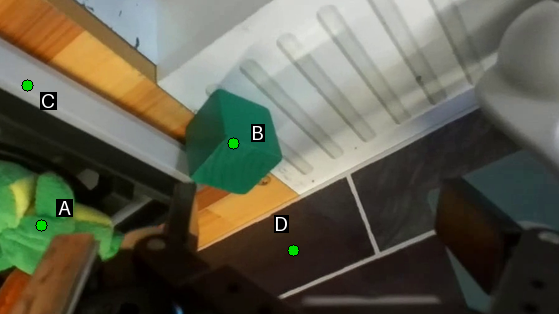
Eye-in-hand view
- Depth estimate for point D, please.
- 0.249 metres.
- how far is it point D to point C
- 0.154 metres.
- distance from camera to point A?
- 0.155 metres.
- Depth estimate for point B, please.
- 0.173 metres.
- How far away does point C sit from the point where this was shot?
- 0.153 metres.
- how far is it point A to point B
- 0.074 metres.
